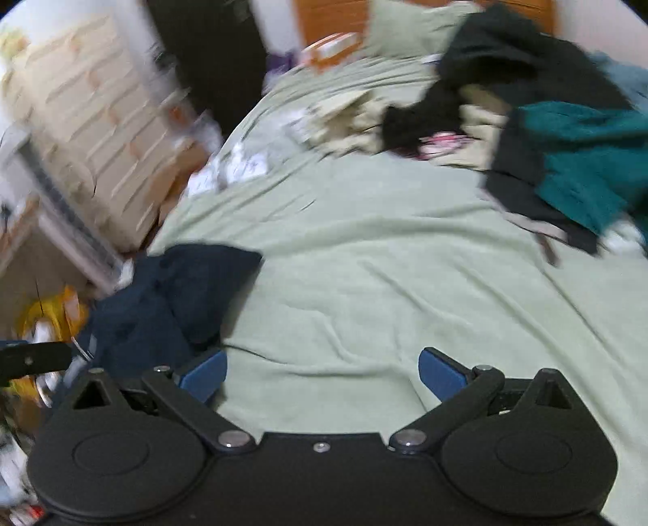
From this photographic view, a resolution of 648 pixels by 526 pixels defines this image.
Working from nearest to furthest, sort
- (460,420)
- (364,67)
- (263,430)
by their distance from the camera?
(460,420), (263,430), (364,67)

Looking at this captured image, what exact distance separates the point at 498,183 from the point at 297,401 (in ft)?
1.699

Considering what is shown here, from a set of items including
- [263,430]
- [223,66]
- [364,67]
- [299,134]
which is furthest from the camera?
[223,66]

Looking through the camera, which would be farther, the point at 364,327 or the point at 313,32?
the point at 313,32

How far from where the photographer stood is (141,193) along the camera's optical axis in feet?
4.755

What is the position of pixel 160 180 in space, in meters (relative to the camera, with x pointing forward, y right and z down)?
(1.532, -0.973, -0.589)

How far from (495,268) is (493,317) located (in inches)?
3.34

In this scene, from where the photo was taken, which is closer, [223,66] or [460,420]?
[460,420]

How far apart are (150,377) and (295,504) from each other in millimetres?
62

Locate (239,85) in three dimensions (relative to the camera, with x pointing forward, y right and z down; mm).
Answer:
(1683, -582, -1312)

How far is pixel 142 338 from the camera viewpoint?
0.365 meters

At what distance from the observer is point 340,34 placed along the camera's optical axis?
109.4 centimetres

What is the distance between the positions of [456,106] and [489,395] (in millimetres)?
777

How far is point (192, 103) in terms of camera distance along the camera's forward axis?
1.816 meters

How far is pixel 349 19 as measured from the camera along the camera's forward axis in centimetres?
116.6

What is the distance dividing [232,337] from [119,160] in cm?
146.2

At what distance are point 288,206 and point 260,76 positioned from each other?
1.592 m

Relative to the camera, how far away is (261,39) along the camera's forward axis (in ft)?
4.562

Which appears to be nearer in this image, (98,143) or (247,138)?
(247,138)

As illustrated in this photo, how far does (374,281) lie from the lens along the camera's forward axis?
1.430ft

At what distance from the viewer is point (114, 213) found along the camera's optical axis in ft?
4.196

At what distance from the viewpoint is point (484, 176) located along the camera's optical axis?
524mm

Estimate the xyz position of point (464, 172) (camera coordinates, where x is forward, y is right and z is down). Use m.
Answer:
(0.558, 0.289, -0.225)
